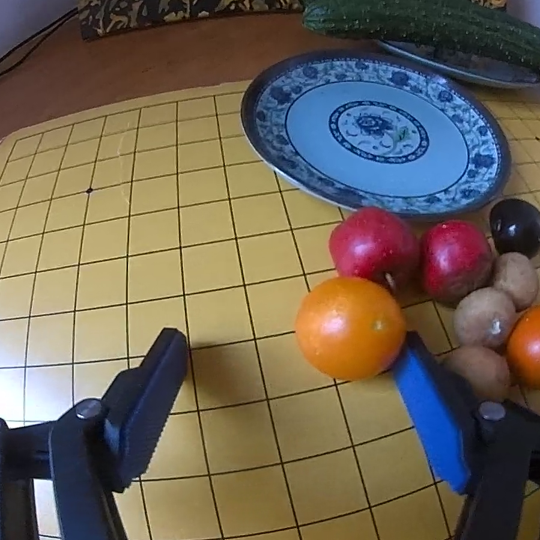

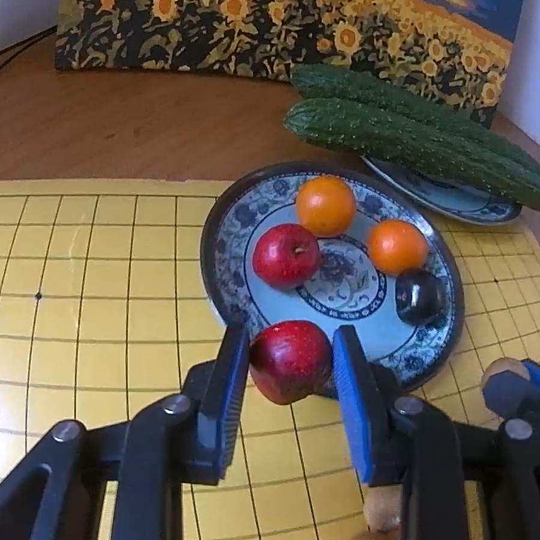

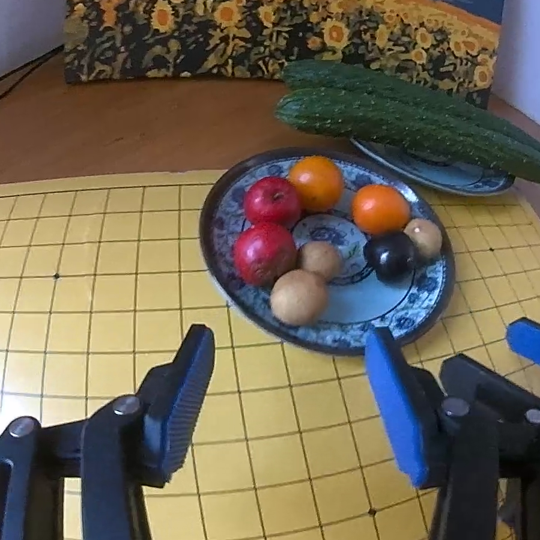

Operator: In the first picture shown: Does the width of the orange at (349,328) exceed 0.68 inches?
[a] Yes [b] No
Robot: a
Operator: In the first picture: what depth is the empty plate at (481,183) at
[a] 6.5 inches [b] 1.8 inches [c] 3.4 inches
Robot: a
